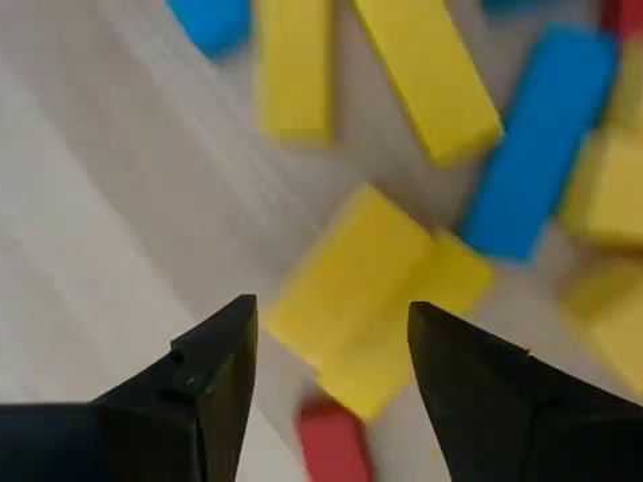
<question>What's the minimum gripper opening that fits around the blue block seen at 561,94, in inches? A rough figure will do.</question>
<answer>1 in</answer>
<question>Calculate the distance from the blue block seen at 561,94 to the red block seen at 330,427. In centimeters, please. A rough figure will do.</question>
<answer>14 cm</answer>
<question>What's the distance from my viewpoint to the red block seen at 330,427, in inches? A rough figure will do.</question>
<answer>7 in</answer>
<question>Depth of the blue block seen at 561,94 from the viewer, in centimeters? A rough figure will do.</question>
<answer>14 cm</answer>
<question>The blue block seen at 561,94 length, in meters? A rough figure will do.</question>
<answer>0.08 m</answer>
